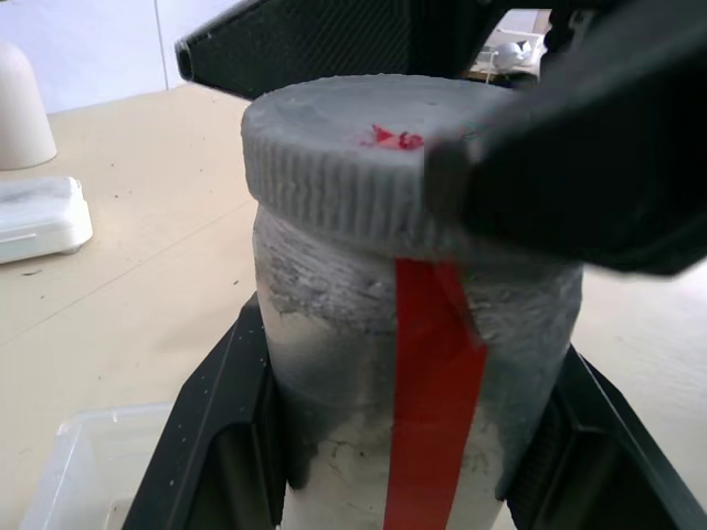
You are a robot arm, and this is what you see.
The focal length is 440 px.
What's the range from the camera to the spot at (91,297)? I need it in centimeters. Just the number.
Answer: 27.4
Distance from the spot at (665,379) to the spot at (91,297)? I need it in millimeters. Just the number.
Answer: 355
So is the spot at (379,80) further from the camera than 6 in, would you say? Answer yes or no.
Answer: No
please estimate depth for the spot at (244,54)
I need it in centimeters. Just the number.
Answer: 8.1
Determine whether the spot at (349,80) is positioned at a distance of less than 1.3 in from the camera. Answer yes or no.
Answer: No
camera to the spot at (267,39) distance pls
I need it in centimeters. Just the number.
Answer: 8.1
